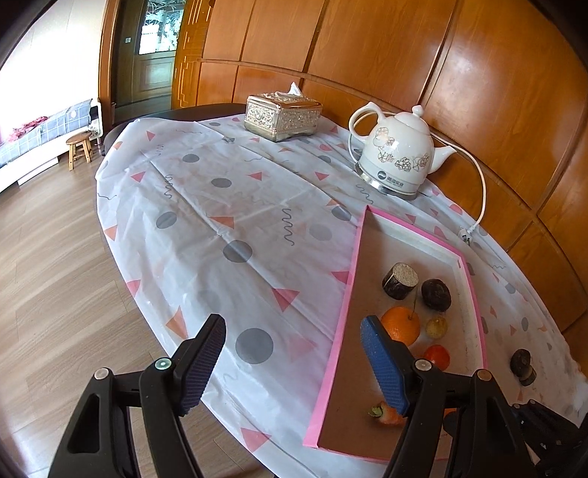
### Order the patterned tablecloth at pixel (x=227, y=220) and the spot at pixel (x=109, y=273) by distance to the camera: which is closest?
the patterned tablecloth at pixel (x=227, y=220)

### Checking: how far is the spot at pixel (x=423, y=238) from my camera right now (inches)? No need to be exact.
12 inches

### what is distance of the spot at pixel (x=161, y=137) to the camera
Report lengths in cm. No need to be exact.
41 centimetres

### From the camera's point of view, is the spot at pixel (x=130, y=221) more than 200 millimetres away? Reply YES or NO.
YES

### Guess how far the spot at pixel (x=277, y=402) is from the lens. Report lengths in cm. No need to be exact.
14 centimetres

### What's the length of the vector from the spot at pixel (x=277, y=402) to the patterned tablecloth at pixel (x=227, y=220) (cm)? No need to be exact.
20 centimetres

